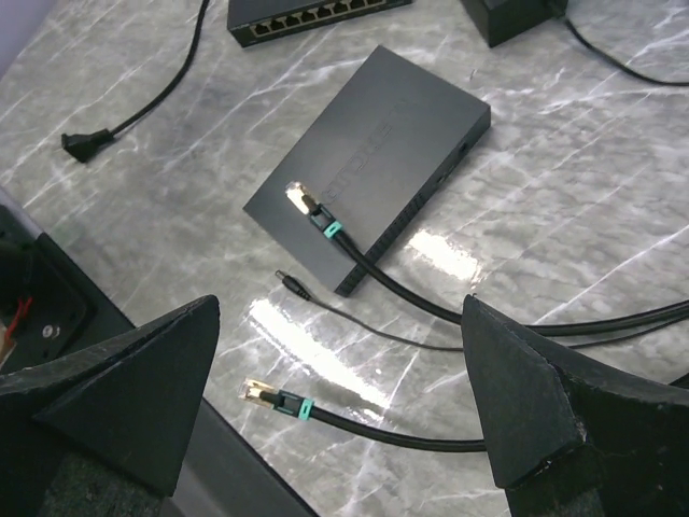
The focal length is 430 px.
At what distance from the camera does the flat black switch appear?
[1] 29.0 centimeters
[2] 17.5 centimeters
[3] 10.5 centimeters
[1]
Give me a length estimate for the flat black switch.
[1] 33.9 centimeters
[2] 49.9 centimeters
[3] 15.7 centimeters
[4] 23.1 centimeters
[3]
